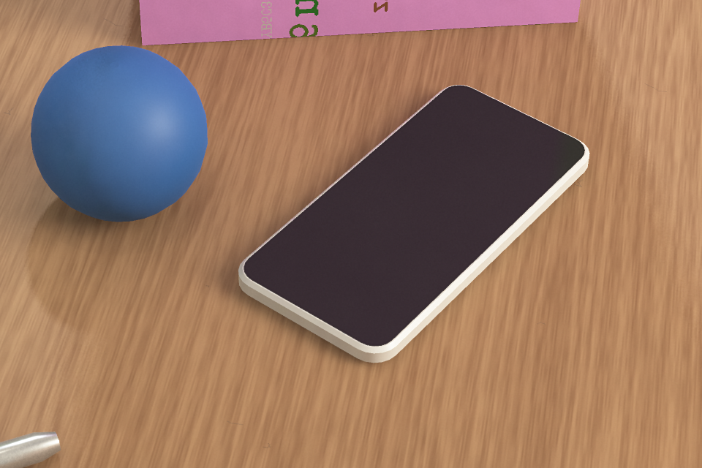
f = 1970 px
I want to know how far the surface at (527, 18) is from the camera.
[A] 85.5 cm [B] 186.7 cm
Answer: [A]
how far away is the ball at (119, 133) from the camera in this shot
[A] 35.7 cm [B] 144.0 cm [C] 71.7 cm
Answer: [C]
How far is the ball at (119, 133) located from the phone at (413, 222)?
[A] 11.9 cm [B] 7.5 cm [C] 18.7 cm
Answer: [A]
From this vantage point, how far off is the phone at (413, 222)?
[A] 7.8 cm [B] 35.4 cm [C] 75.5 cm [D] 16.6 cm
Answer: [C]
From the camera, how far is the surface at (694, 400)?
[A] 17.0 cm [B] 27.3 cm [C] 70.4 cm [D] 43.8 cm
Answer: [C]
